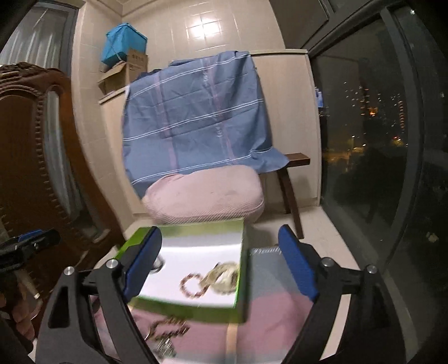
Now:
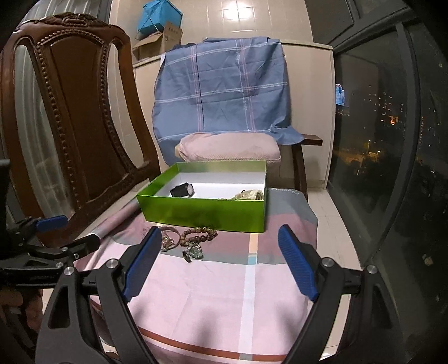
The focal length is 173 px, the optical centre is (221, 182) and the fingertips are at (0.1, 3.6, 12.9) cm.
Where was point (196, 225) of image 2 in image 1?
[166, 314]
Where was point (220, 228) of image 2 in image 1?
[193, 318]
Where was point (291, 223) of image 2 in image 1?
[278, 310]
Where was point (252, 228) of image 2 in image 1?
[230, 319]
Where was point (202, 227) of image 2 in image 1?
[172, 318]
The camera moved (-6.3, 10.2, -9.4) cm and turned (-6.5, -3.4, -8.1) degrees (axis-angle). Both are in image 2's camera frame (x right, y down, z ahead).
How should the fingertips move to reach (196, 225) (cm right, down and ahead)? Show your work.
In image 1: (166, 314)
Lens distortion: too large to triangulate
Estimated depth ≈ 34.1 cm
Right of the camera ≈ -5.0 cm
Down from the camera ≈ 8.8 cm
From the fingertips = (right, down, depth) − fingertips = (-5.0, 8.8, 34.1) − (0.1, 3.6, 12.9) = (-5.1, 5.2, 21.2) cm
Between the fingers? no
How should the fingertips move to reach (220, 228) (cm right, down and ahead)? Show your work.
In image 1: (193, 318)
Lens distortion: too large to triangulate
Estimated depth ≈ 32.7 cm
Right of the camera ≈ -0.1 cm
Down from the camera ≈ 8.9 cm
From the fingertips = (right, down, depth) − fingertips = (-0.1, 8.9, 32.7) − (0.1, 3.6, 12.9) = (-0.2, 5.3, 19.8) cm
Between the fingers? no
